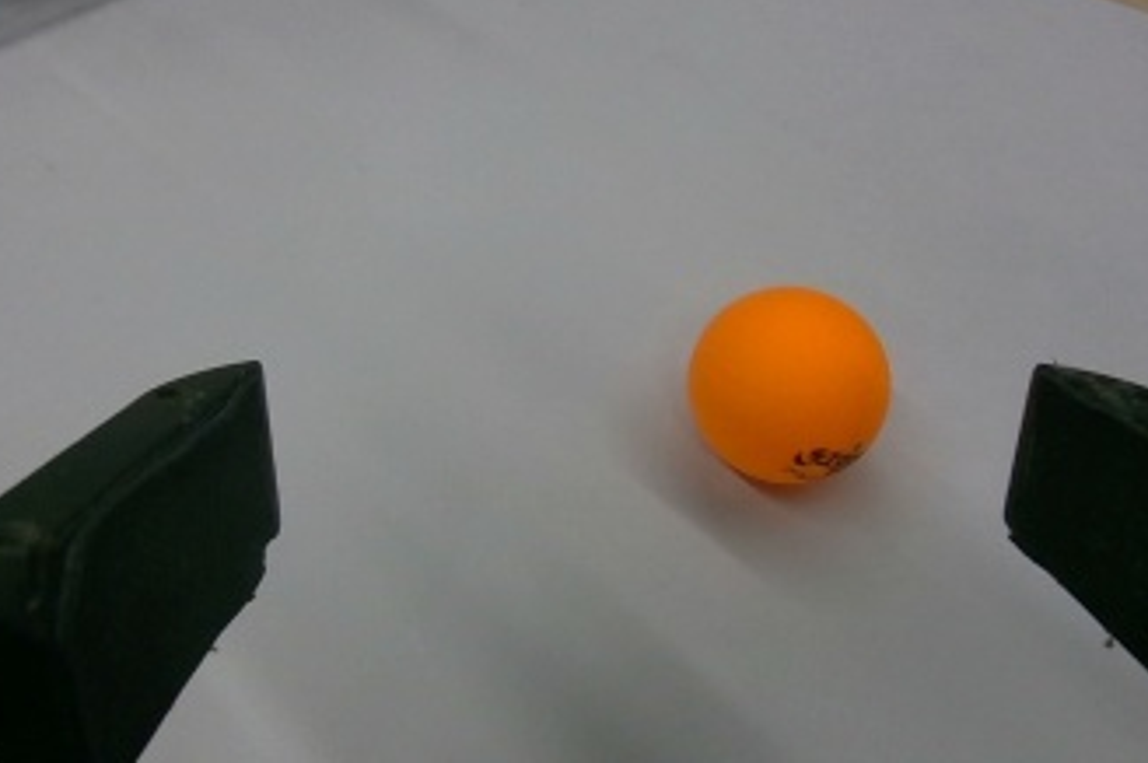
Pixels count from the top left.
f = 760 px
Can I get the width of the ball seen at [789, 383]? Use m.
about 0.038 meters
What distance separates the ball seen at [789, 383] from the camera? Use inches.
about 5.4 inches
